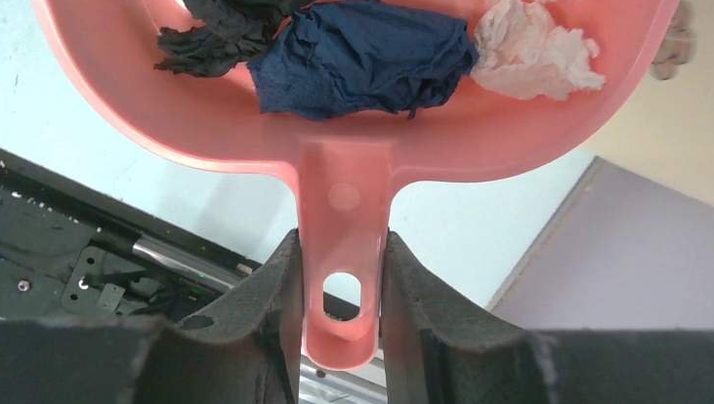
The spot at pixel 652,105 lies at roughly 20.1 cm from the camera.
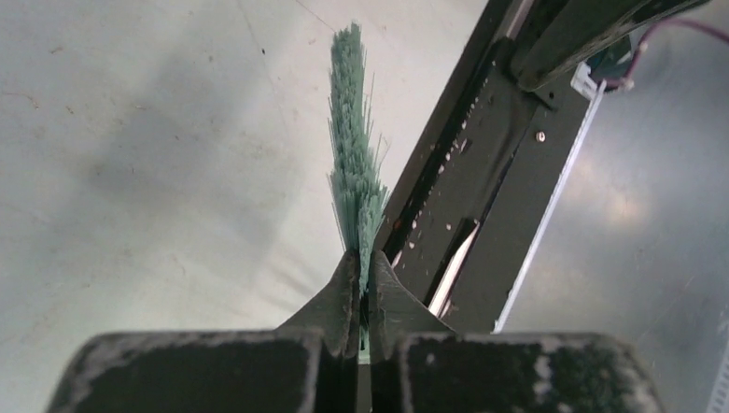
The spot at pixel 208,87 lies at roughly 28.4 cm from the camera.
